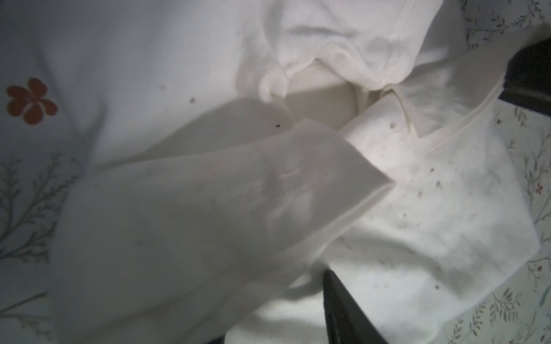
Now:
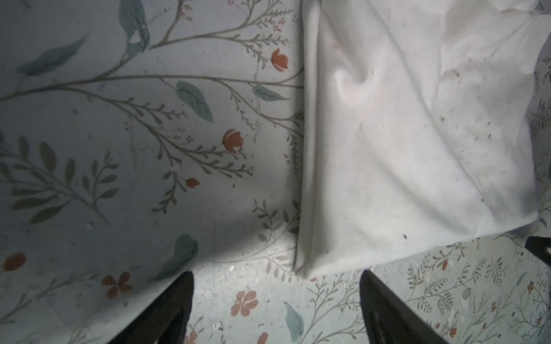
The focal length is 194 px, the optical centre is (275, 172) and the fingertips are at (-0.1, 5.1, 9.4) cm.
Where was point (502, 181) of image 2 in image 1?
[476, 224]
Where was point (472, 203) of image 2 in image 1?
[424, 294]
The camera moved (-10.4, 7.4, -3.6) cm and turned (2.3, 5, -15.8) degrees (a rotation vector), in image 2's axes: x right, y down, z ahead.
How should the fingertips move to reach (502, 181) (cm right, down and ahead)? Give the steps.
In image 1: (476, 224)
Lens distortion: small
Corrected for the turn = (476, 224) rotated by (-2.3, -5, 15.8) degrees = (426, 276)
Parallax in y = 276 − 181 = 95 px
Pixels from centre = 276 − 172 = 104 px
Depth = (focal length × move down − pixels from centre × move ahead) / parallax = (194 × 7.4 − 104 × (-3.6)) / 95 = (1435.6 − (-374.4)) / 95 = 1810 / 95 = 19.1 cm
Right of the camera = (x − centre x) × depth / focal length = (502 − 275) × 19.1 / 194 = 22.3 cm
Down from the camera = (y − centre y) × depth / focal length = (181 − 172) × 19.1 / 194 = 0.9 cm
From the fingertips = (right, down, depth) − fingertips = (22.3, 0.9, 19.1) − (-0.1, 5.1, 9.4) = (22.4, -4.2, 9.7) cm
If I closed now, would that point be between the fingertips? no
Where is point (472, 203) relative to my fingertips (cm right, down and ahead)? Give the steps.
In image 1: (424, 294)
Lens distortion: small
Corrected for the turn = (424, 294) rotated by (-2.3, -5, 15.8) degrees = (365, 331)
Parallax in y = 331 − 203 = 128 px
Pixels from centre = 331 − 172 = 159 px
Depth = (focal length × move down − pixels from centre × move ahead) / parallax = (194 × 7.4 − 159 × (-3.6)) / 128 = (1435.6 − (-572.4)) / 128 = 2008 / 128 = 15.7 cm
Right of the camera = (x − centre x) × depth / focal length = (472 − 275) × 15.7 / 194 = 15.9 cm
Down from the camera = (y − centre y) × depth / focal length = (203 − 172) × 15.7 / 194 = 2.5 cm
From the fingertips = (right, down, depth) − fingertips = (15.9, 2.5, 15.7) − (-0.1, 5.1, 9.4) = (16.0, -2.6, 6.3) cm
If I closed now, would that point be between the fingertips? no
